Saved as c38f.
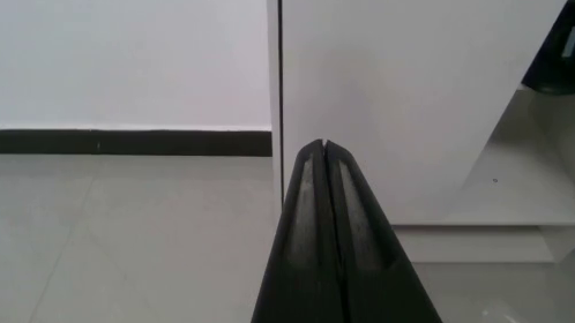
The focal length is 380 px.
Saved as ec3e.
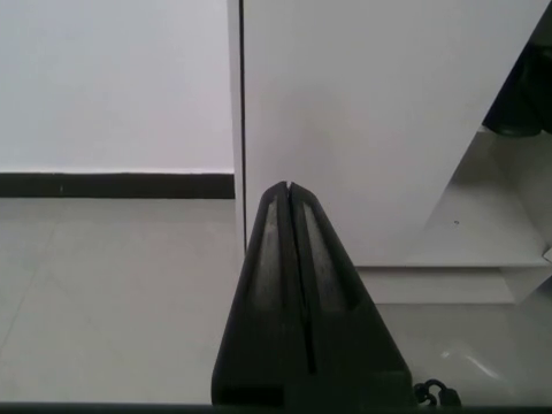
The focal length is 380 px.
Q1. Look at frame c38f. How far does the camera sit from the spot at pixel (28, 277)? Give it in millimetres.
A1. 606 mm

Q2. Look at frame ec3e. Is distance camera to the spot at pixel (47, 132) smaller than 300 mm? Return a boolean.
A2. false

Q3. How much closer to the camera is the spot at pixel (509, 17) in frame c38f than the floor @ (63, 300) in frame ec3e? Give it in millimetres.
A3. 306 mm

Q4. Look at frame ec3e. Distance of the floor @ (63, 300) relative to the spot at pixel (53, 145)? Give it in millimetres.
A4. 276 mm

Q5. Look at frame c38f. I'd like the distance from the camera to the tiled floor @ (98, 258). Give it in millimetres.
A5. 624 mm

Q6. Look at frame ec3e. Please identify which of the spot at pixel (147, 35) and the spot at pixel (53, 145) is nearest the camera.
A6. the spot at pixel (147, 35)

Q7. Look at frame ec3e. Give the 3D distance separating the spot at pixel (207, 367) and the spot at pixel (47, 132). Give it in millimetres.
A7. 481 mm

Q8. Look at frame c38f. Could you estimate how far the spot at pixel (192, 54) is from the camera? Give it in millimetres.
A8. 605 mm

